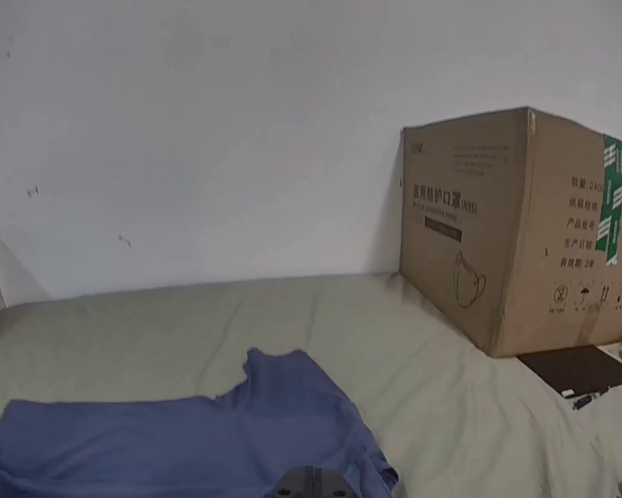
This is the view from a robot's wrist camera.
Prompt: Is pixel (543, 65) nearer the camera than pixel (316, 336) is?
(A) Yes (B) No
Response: (B) No

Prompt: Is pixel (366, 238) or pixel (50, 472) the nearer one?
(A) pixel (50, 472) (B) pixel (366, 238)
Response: (A) pixel (50, 472)

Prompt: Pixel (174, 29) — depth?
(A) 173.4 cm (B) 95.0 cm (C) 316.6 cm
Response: (B) 95.0 cm

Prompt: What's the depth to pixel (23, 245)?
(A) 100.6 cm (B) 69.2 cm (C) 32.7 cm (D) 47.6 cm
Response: (A) 100.6 cm

